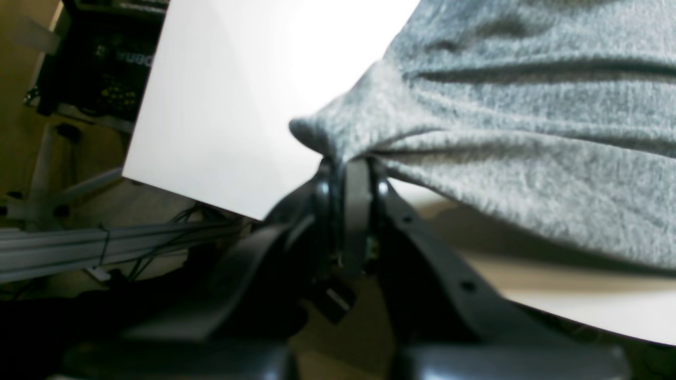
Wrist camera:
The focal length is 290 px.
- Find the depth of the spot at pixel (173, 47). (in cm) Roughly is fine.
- Measured from the camera, the spot at pixel (173, 47) is 27 cm away.
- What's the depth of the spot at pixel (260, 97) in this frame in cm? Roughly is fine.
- From where the picture was taken, the spot at pixel (260, 97) is about 25 cm away.
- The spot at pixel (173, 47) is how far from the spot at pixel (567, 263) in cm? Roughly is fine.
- The actual distance between the spot at pixel (567, 263) and the spot at pixel (173, 47) is close to 37 cm.
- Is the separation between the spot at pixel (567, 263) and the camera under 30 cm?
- Yes
